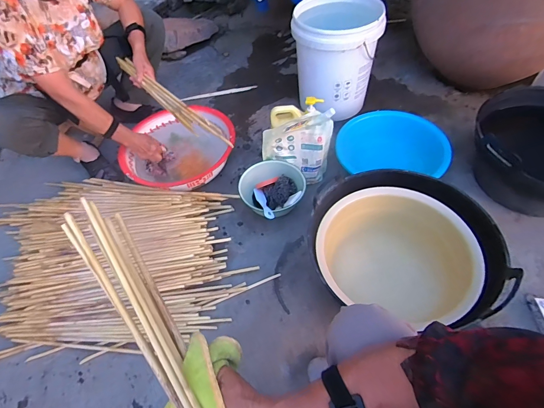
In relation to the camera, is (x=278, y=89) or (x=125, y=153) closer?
(x=125, y=153)

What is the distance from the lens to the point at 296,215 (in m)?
0.994

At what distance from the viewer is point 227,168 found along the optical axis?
1.145 meters

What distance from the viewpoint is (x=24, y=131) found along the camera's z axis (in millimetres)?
856

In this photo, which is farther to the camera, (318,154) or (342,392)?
(318,154)

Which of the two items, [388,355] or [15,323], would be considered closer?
[388,355]

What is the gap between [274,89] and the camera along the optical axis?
141.9 cm

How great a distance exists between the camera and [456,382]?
0.290 metres

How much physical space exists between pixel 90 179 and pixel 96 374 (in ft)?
2.059

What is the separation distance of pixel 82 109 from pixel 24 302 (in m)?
0.542

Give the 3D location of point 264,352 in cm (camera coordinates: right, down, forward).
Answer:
(-1.8, 35.1, 76.9)

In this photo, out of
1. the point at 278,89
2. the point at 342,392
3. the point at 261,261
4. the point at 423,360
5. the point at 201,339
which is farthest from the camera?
the point at 278,89

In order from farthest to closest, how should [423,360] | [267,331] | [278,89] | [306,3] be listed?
1. [278,89]
2. [306,3]
3. [267,331]
4. [423,360]

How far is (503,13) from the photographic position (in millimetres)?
887

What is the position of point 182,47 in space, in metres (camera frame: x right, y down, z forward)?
(-0.423, -0.736, 1.525)

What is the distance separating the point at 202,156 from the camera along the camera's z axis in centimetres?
111.6

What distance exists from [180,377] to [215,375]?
41mm

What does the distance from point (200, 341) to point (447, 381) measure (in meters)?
0.273

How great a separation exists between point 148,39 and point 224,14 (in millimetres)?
786

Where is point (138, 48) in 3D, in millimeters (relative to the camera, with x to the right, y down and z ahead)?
(-418, -485, 1008)

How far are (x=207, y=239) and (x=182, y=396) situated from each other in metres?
0.553

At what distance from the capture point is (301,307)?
83.8 centimetres

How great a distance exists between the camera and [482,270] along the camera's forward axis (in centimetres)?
68.8
